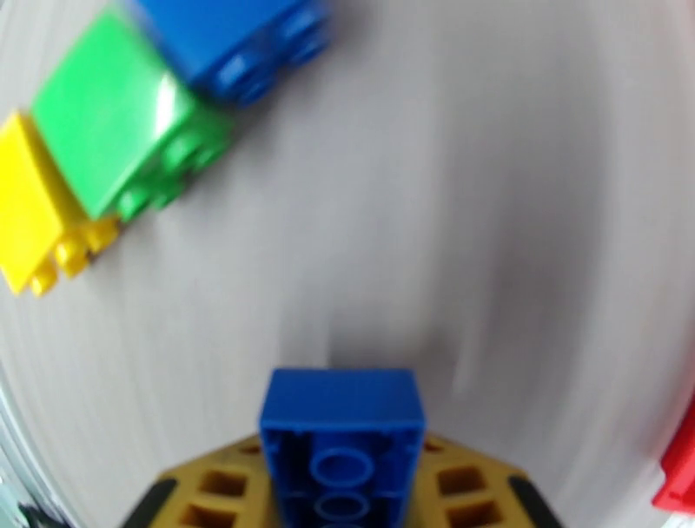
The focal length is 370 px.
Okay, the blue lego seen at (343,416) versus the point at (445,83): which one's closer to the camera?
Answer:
The blue lego seen at (343,416), it seems.
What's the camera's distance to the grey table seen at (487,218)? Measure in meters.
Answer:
Somewhere near 0.099 meters.
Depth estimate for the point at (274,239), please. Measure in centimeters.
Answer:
About 9.8 centimeters from the camera.
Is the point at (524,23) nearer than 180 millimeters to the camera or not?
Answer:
Yes
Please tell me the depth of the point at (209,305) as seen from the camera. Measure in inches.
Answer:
Somewhere near 4.0 inches.
